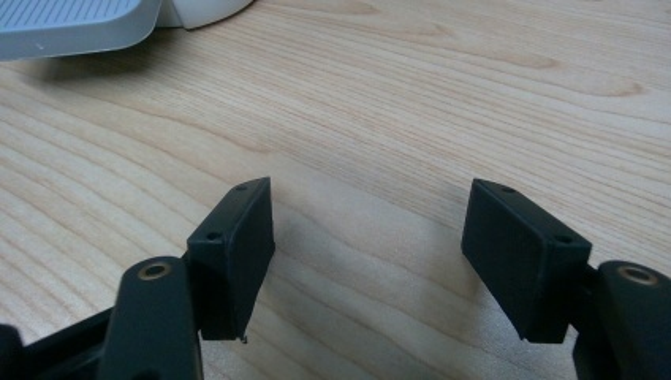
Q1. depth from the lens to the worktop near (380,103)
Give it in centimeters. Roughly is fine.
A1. The worktop near (380,103) sits about 14 centimeters away.

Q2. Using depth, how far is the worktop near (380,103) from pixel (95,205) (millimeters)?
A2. Straight line: 108 millimeters.

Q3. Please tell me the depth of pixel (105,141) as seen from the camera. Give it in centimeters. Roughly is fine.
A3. It's about 13 centimeters away.

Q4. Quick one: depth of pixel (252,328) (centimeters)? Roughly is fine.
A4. 10 centimeters or so.

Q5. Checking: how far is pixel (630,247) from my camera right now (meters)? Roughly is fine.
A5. I'd estimate 0.11 meters.

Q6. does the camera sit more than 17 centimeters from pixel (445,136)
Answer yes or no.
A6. No.

